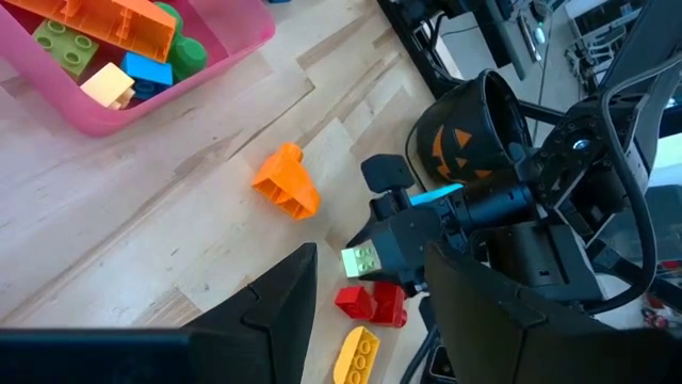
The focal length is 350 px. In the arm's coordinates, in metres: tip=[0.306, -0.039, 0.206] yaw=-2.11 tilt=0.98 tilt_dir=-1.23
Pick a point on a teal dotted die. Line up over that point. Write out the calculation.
Teal dotted die: at (360, 259)
Spot straight below the gripper: (156, 292)
Error right in the image ≈ 0.197 m
Error up in the image ≈ 0.045 m
Image right, in the arm's axes = (cos(yaw), sin(yaw)) = (cos(-2.11), sin(-2.11)) = (-0.513, -0.858)
Image up, in the arm's axes = (-sin(yaw), cos(yaw)) = (0.858, -0.513)
Move = error right × image right + error up × image up = 0.197 × (-0.513, -0.858) + 0.045 × (0.858, -0.513) = (-0.062, -0.192) m
New position = tip + move = (0.306, -0.039) + (-0.062, -0.192) = (0.244, -0.231) m
Length of the move = √((-0.062)² + (-0.192)²) = 0.202 m
Lined up already (within 0.02 m)? 0.202 ≥ 0.02, so no
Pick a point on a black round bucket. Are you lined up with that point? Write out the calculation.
Black round bucket: at (472, 123)
Spot straight below the gripper: (156, 292)
Error right in the image ≈ 0.337 m
Error up in the image ≈ 0.240 m
Image right, in the arm's axes = (cos(yaw), sin(yaw)) = (cos(-2.11), sin(-2.11)) = (-0.513, -0.858)
Image up, in the arm's axes = (-sin(yaw), cos(yaw)) = (0.858, -0.513)
Move = error right × image right + error up × image up = 0.337 × (-0.513, -0.858) + 0.240 × (0.858, -0.513) = (0.033, -0.412) m
New position = tip + move = (0.306, -0.039) + (0.033, -0.412) = (0.339, -0.451) m
Length of the move = √(0.033² + (-0.412)²) = 0.413 m
Lined up (within 0.02 m)? 0.413 ≥ 0.02, so no
